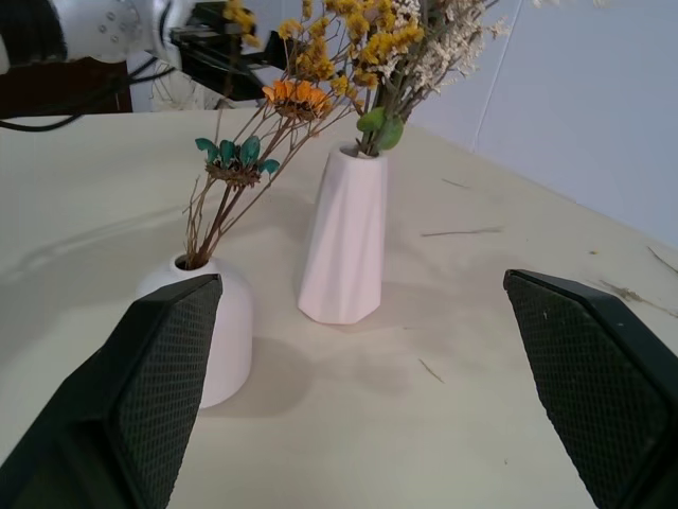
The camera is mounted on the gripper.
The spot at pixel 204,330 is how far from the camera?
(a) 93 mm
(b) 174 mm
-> (a)
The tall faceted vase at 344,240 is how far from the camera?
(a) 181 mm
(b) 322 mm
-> (b)
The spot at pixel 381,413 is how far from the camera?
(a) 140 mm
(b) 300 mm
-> (b)
